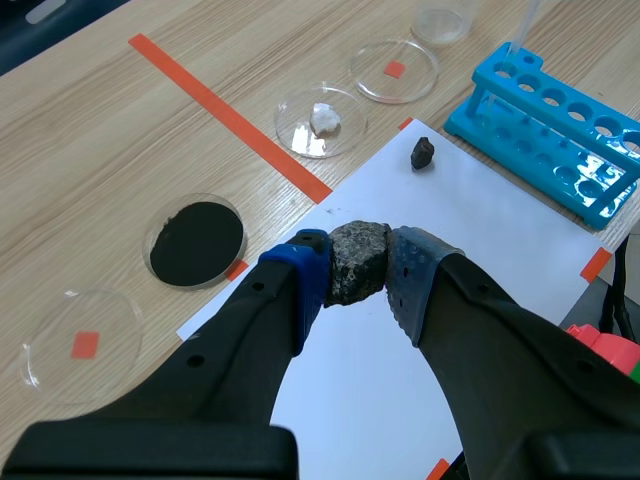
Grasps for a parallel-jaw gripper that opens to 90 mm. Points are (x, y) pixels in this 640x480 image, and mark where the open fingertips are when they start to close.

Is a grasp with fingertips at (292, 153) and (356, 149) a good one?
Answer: No

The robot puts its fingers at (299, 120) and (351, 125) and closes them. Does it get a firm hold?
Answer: Yes

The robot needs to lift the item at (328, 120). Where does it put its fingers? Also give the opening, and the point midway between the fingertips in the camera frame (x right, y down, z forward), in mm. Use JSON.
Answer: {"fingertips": [[300, 123], [349, 120]], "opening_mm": 48, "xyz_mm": [2, -122, 382]}

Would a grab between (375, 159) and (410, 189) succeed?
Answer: No

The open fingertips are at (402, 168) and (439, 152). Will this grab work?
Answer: Yes

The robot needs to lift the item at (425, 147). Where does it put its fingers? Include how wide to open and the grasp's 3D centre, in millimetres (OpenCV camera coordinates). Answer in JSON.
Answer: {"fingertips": [[400, 153], [443, 163]], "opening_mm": 40, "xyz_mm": [89, -81, 357]}

